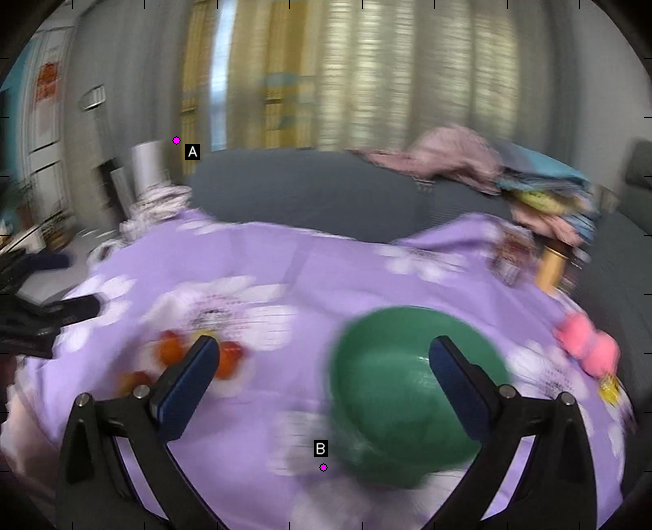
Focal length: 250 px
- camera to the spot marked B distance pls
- I'd estimate 6.3 in.
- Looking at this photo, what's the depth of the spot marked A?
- It's 41.2 in away.
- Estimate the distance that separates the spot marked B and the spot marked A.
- 58.0 in
